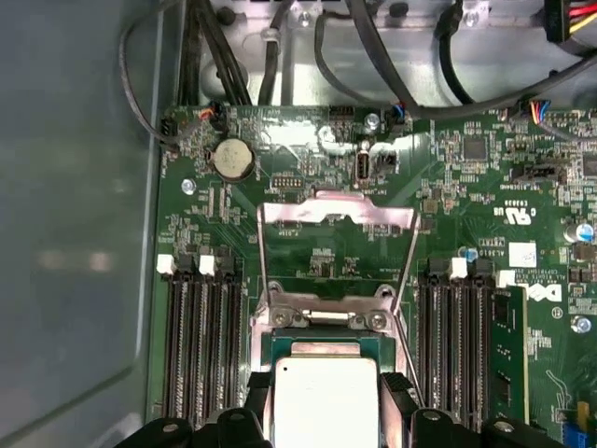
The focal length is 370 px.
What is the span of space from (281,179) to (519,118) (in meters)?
0.123

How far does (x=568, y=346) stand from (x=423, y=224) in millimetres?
89

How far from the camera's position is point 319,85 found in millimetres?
208

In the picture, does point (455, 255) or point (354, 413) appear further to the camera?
point (455, 255)

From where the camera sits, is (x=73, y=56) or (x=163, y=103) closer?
(x=73, y=56)

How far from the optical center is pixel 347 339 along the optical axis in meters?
0.152

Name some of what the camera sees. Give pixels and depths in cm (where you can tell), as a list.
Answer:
- cpu cover (336,210)
- green board (308,168): 19.0 cm

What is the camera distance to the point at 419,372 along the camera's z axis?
17.6 centimetres

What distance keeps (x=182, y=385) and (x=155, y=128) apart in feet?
0.429

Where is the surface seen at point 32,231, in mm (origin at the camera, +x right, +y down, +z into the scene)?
(-82, 1, 113)

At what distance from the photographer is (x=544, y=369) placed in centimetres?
17.5

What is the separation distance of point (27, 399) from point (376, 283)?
5.64 inches

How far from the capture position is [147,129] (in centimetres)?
17.1

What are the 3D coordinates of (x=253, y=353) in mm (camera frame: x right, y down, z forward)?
(-22, 61, 181)

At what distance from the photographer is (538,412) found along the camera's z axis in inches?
6.82

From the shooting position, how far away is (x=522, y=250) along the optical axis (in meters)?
0.180

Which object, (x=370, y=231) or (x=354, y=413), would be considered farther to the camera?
(x=370, y=231)

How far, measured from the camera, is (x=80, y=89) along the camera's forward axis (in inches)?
5.26
